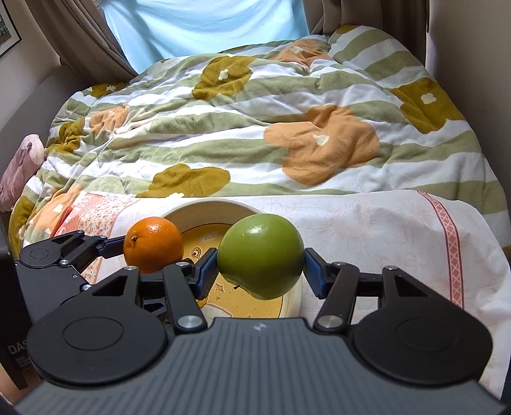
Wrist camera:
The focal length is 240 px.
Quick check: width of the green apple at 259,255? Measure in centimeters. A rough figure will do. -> 5
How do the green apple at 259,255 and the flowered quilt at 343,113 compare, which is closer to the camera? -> green apple
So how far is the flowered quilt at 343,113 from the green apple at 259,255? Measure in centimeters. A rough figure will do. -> 58
